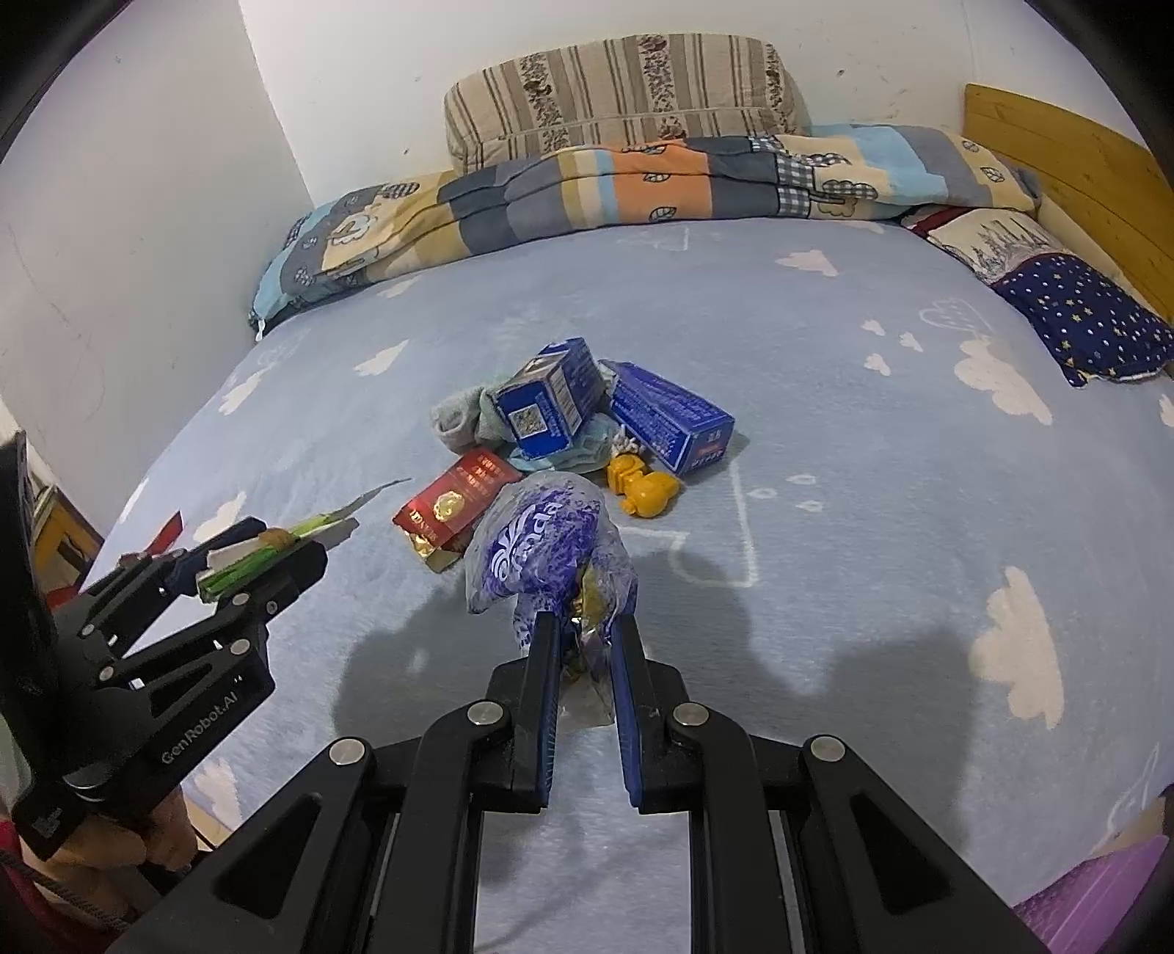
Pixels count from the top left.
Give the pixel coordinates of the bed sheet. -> <843, 456>
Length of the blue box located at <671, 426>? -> 8.5 centimeters
